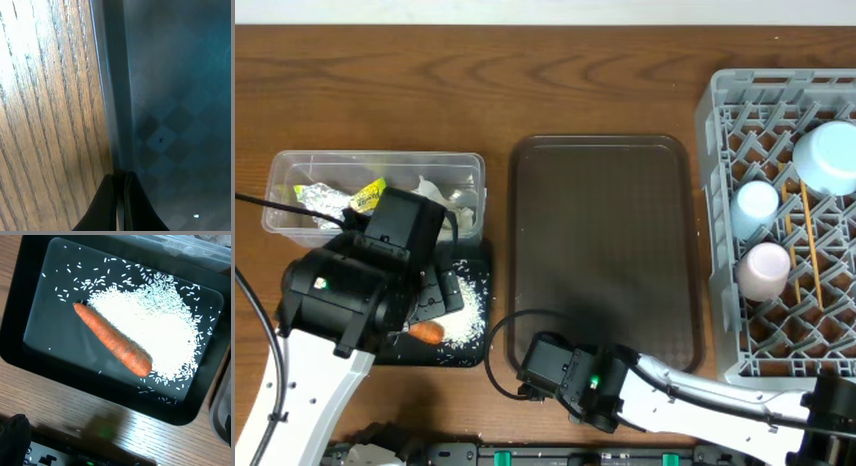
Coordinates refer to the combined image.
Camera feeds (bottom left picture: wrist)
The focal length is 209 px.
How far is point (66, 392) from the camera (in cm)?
30.9
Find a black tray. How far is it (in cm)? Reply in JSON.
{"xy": [15, 331], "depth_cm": 28.6}
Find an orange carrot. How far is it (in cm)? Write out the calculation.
Location: (113, 339)
Edge pixels: (74, 307), (150, 370)
Size in pixels = √((150 − 74)² + (370 − 307)²) = 99 px
Actual size ≈ 13.3 cm
Distance = focal length × actual size / size in pixels = 209 × 13.3 / 99 = 28.1 cm
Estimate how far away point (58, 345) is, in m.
0.300
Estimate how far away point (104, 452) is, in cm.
31.7
